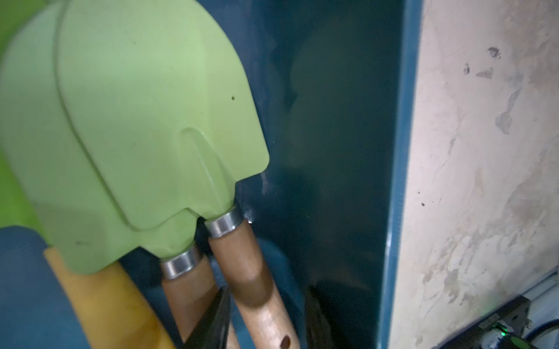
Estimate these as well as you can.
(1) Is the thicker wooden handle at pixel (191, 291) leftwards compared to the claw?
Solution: Yes.
